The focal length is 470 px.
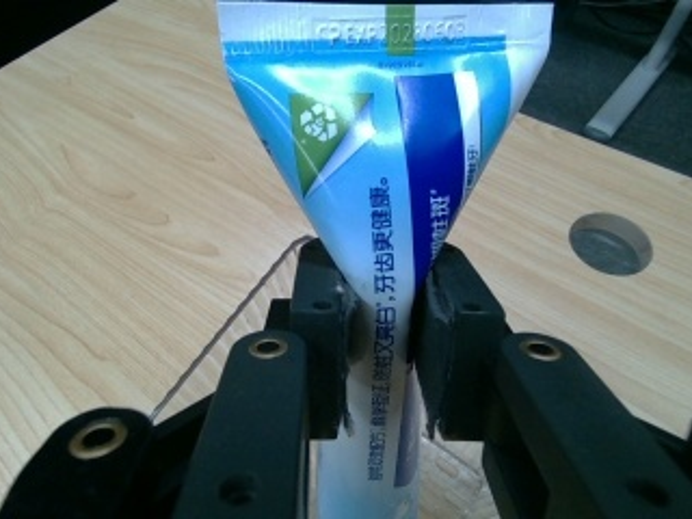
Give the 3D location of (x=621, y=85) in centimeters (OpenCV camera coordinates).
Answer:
(76.3, -48.2, 130.3)

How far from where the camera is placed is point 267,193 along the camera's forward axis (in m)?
0.342

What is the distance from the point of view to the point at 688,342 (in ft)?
0.862

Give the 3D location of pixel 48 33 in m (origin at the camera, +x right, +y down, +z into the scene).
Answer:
(-0.341, -0.260, 0.530)

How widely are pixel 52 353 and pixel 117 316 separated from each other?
0.137ft

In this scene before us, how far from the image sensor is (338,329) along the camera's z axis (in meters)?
0.078

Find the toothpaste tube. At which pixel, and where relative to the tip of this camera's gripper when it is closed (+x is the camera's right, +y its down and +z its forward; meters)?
[383,139], offset (-0.001, -0.026, -0.036)

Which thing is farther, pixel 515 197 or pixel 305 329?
pixel 515 197

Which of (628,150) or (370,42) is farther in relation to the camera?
(628,150)

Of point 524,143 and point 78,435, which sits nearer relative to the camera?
point 78,435

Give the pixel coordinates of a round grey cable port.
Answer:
(608,241)

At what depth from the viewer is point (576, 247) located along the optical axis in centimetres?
30.4

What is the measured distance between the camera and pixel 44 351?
0.920 feet

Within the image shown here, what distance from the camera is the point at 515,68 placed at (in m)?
0.077

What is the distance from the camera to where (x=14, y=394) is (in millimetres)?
266

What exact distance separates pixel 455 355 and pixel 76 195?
35.8 cm

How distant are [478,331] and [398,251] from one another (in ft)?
0.064

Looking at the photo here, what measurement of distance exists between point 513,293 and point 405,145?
231 millimetres

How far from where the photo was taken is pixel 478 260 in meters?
0.300
